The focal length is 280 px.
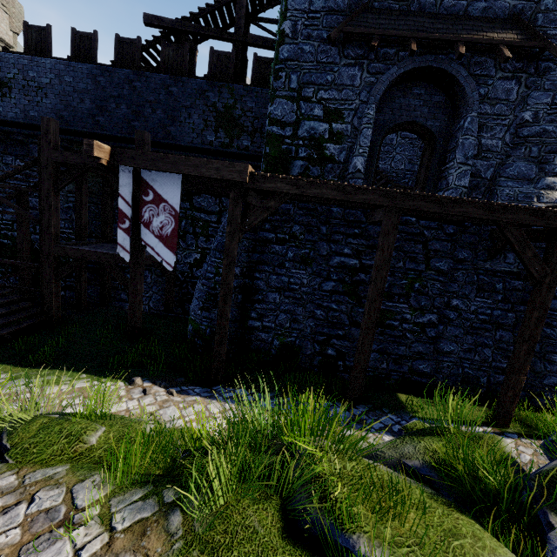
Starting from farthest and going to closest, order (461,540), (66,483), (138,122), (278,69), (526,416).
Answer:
(138,122)
(278,69)
(526,416)
(66,483)
(461,540)

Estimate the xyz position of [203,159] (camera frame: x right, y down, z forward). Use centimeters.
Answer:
(-189, -298, 700)

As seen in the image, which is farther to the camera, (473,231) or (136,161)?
(473,231)

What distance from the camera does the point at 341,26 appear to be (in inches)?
321

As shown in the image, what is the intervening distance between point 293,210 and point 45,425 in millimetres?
8111

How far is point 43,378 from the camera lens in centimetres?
702

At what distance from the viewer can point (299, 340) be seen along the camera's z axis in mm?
9531

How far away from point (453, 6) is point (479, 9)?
0.73 meters

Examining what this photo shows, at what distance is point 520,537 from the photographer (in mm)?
2494

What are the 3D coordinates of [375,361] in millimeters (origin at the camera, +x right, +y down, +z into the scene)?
(3234, 2770, 9281)

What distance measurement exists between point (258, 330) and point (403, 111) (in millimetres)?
9119

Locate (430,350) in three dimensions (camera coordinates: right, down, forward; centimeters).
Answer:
(504, 238, 923)

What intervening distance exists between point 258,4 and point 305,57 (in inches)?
286

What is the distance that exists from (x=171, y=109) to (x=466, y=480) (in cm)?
1409

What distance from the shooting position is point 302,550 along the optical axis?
2076 millimetres

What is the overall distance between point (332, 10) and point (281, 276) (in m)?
8.52

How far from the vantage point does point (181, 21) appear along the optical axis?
11953 millimetres

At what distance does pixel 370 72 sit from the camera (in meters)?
8.89

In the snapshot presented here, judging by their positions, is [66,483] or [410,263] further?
[410,263]

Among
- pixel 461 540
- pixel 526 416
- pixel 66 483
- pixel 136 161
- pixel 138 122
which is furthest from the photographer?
pixel 138 122

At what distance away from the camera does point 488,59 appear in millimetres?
8461

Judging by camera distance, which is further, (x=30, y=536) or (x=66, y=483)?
(x=66, y=483)

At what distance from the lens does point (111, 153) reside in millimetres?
7242
